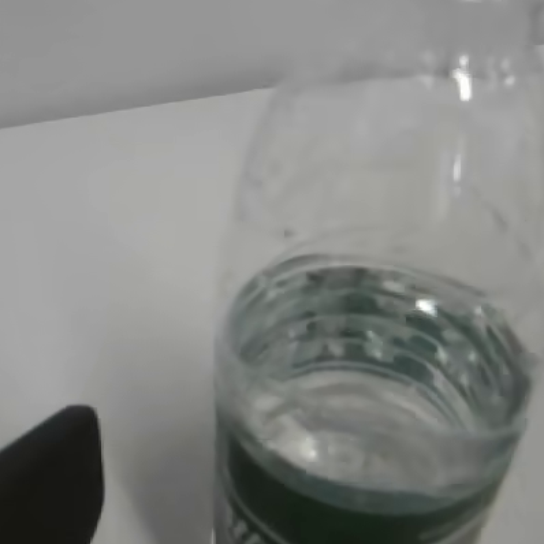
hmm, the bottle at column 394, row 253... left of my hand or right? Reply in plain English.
I'm going with right.
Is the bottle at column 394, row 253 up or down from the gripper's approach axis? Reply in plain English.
It's down.
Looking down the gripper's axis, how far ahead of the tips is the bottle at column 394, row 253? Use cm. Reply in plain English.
18.4 centimeters more.
